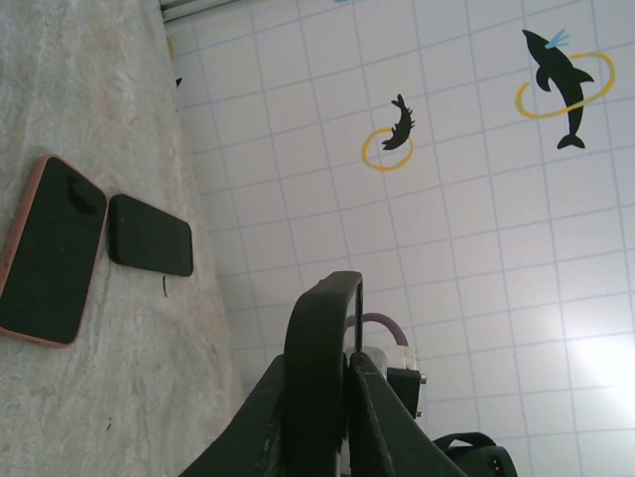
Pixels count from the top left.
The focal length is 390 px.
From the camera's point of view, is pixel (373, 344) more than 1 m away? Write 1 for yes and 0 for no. 0
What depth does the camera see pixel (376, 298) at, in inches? 25.6 in
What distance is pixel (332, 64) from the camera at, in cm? 60.7 cm
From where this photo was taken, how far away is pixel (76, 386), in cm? 31.7 cm
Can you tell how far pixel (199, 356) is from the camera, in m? 0.515 m
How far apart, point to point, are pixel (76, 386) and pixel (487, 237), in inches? 22.2 in
